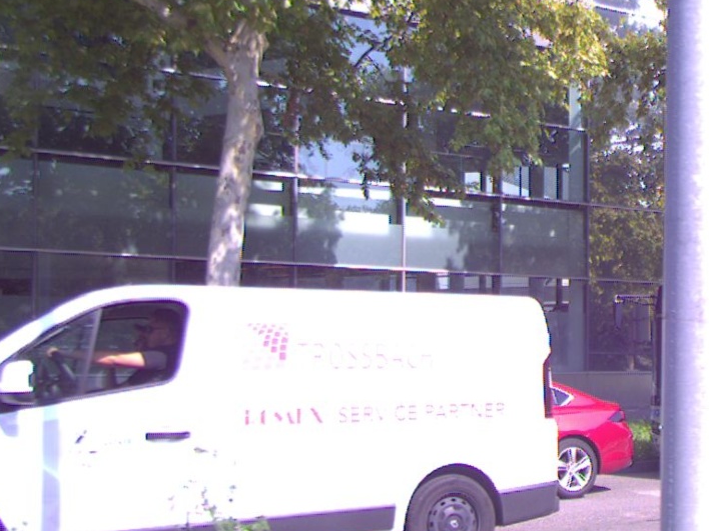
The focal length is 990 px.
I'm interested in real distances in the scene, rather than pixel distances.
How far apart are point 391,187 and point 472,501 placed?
12.6 meters

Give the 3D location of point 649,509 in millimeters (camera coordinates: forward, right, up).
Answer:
(9102, 2803, -2270)

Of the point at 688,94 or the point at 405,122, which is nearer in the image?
the point at 688,94

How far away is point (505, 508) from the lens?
713 centimetres

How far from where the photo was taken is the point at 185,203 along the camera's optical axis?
30525 millimetres

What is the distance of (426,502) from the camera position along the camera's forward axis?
6.84 meters

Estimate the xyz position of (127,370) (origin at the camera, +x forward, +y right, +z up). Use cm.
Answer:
(652, -133, -63)

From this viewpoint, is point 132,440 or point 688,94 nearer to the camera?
point 688,94

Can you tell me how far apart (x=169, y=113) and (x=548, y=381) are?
683 inches

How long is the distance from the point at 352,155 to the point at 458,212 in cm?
1409

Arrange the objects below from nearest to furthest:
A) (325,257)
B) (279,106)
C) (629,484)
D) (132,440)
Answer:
1. (132,440)
2. (629,484)
3. (279,106)
4. (325,257)

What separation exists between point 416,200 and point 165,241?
24.0ft

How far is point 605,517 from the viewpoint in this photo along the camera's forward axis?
29.2 ft

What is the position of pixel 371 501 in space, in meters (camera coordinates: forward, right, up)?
(6.68, 0.11, -1.52)

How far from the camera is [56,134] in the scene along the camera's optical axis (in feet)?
86.8

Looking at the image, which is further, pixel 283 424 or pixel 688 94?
pixel 283 424

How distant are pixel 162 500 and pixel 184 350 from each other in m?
1.81

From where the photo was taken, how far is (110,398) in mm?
6413

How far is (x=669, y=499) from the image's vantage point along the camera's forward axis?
998cm

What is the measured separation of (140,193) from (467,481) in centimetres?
2450

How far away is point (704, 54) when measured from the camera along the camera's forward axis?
2.39 m

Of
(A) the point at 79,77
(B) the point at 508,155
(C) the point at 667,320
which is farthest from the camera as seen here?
(A) the point at 79,77

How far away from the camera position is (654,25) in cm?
240
